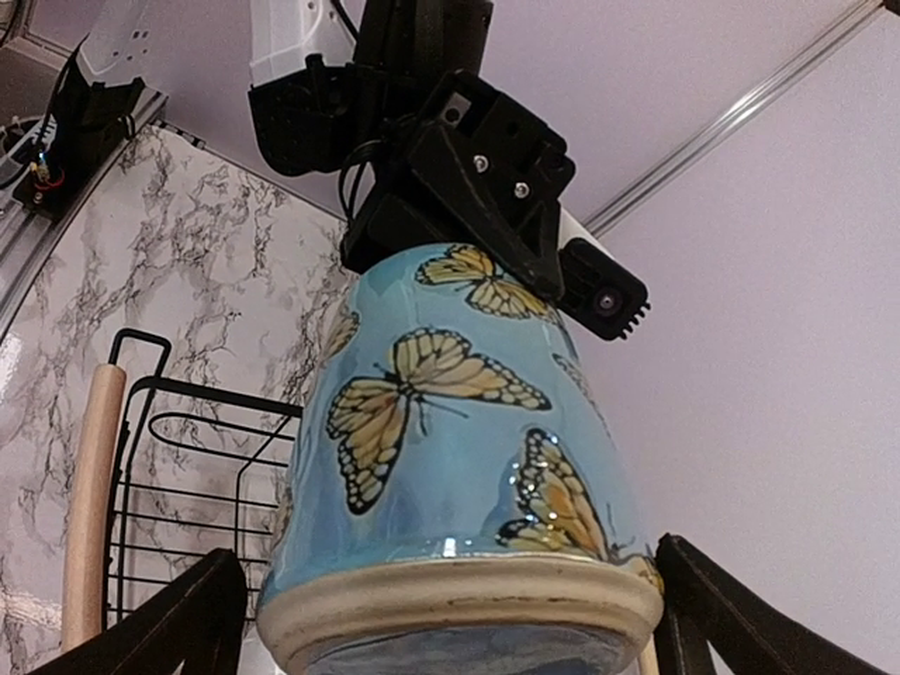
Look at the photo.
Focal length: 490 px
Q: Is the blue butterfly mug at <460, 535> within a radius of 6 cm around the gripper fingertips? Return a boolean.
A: True
